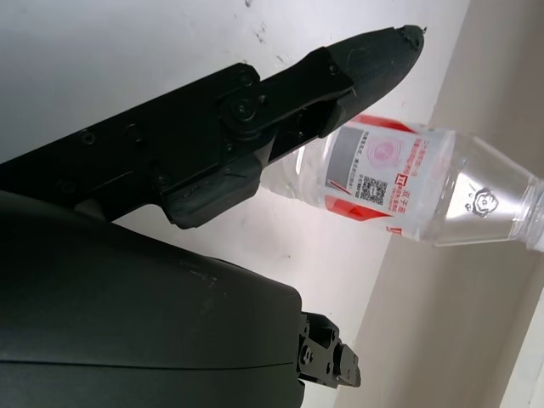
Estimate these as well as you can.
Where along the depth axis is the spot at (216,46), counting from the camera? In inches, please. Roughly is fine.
7 inches

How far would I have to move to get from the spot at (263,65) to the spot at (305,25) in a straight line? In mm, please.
52 millimeters

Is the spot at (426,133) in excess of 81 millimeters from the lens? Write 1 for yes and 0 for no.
1

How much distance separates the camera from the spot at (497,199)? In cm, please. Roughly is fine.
14 centimeters

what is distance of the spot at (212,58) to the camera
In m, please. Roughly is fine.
0.17 meters

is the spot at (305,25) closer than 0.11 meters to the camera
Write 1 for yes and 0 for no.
0

